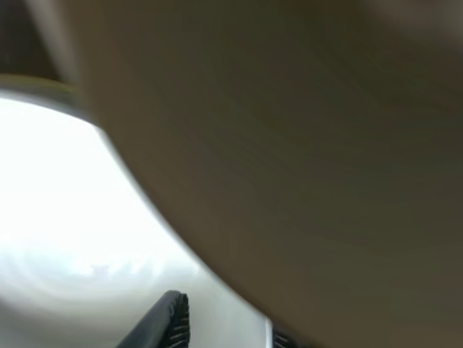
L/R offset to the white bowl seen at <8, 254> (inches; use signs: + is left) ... 3.0
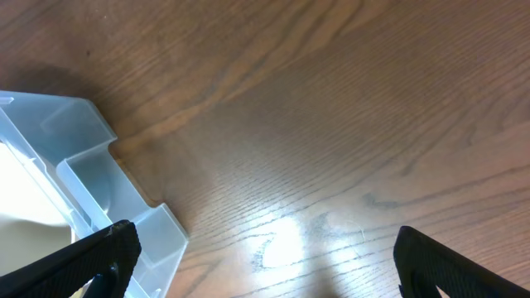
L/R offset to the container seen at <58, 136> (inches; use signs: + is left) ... 8.3
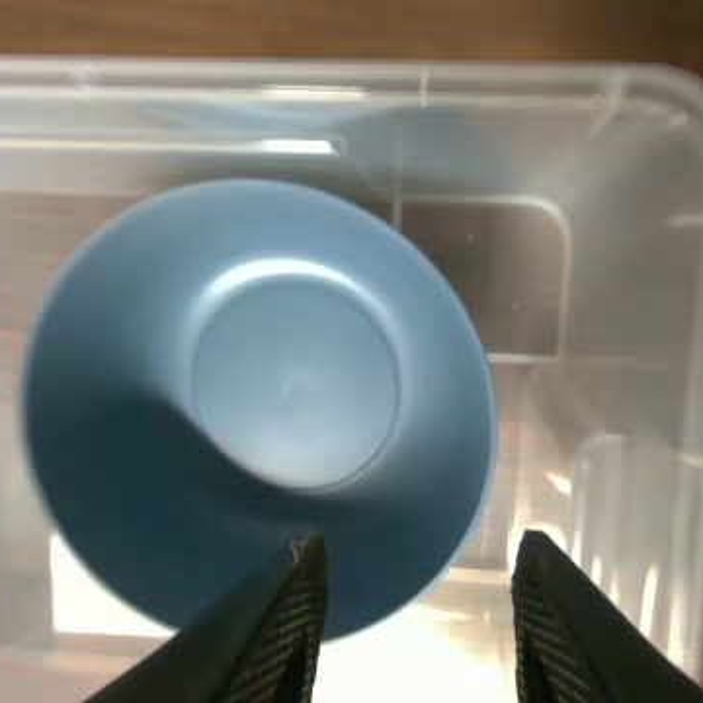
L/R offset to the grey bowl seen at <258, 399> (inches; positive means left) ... 2.8
